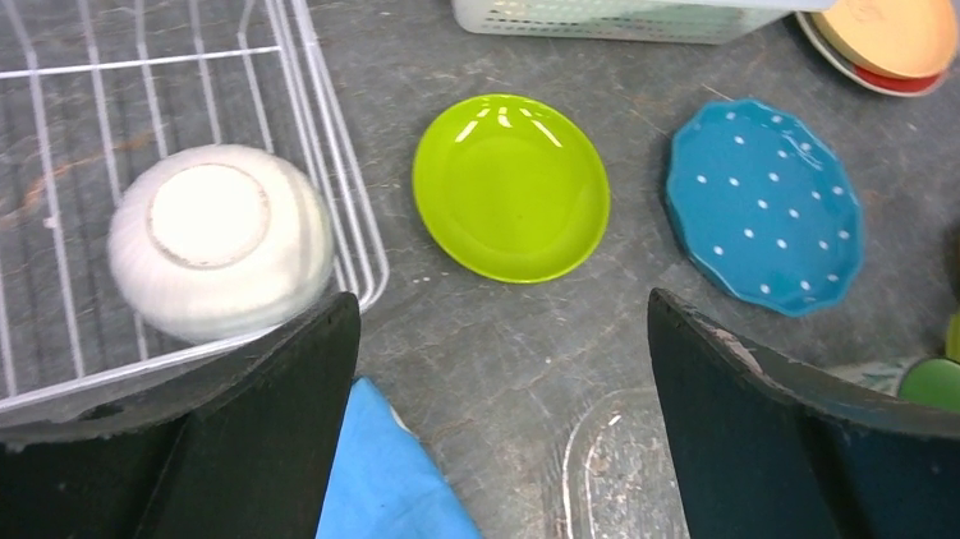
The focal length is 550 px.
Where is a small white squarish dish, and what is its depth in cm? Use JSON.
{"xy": [219, 235], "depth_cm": 27.0}
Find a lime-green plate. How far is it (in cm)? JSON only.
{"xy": [509, 171], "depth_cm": 42.5}
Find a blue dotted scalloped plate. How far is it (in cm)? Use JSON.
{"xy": [761, 199], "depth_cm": 48.3}
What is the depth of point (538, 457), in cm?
36.9
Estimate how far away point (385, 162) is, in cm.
40.6
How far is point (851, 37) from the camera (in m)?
0.58
